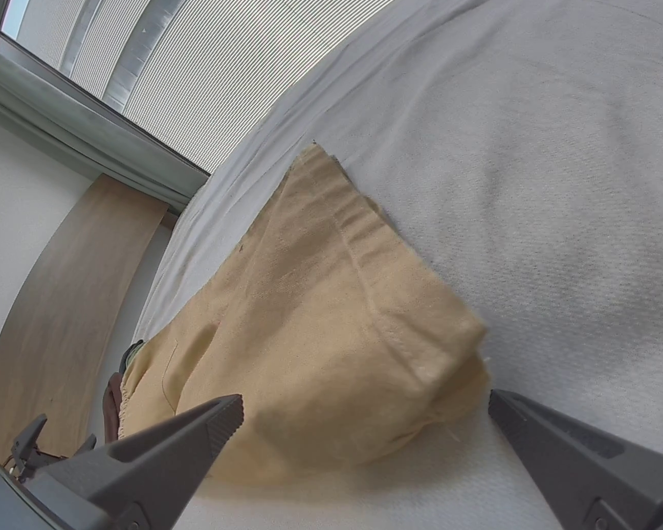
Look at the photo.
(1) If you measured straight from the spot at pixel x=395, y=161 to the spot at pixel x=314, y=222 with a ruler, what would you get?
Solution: Approximately 7.4 cm.
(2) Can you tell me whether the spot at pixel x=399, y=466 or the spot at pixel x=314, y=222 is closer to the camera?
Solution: The spot at pixel x=399, y=466.
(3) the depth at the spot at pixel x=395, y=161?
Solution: Roughly 17.5 cm from the viewpoint.
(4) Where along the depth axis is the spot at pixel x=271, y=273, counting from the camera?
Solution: Estimated at 15.3 cm.
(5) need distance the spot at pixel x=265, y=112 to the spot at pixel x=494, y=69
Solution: roughly 112.0 cm
